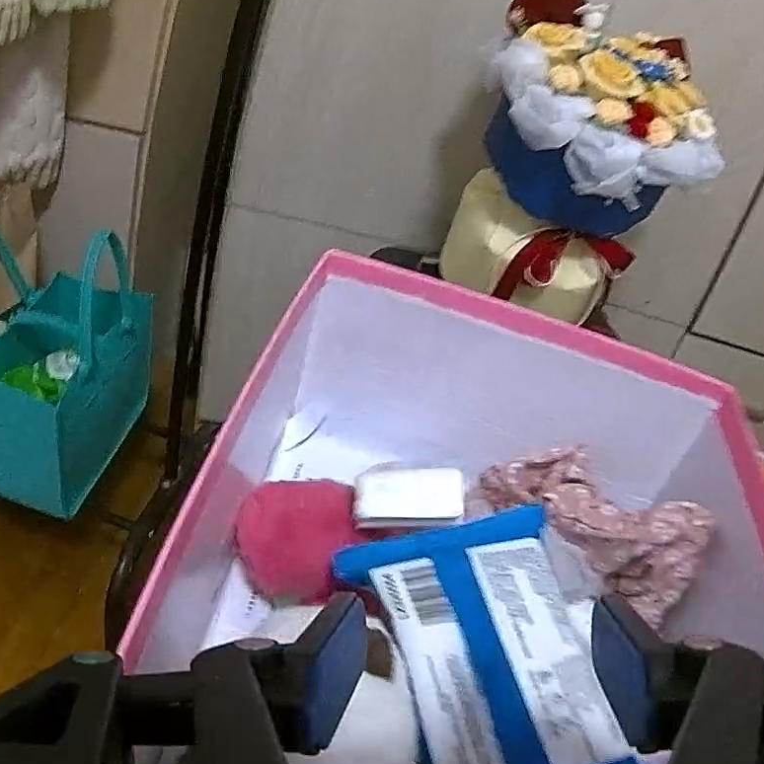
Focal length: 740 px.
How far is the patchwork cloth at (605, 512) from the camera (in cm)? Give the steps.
Real span ≈ 9.2 cm
Endpoints: (530, 457), (693, 578)
Span in the image = √((693 − 530)² + (578 − 457)²) = 203 px
Distance from the camera = focal length × real span / span in the image = 740 × 9.2 / 203 = 33.5 cm
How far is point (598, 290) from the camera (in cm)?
82.0
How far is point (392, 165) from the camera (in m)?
0.919
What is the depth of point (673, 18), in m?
0.804
